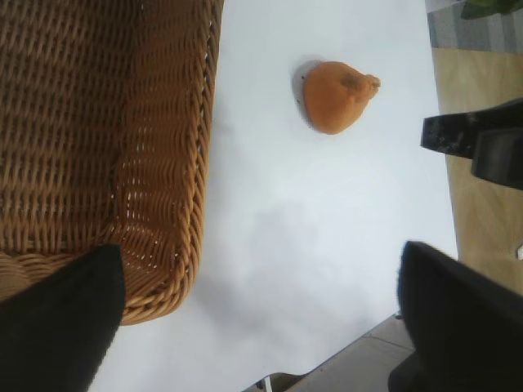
In reality, the orange is 7.1 cm wide.
Between the basket and the orange, the one closer to the camera is the basket.
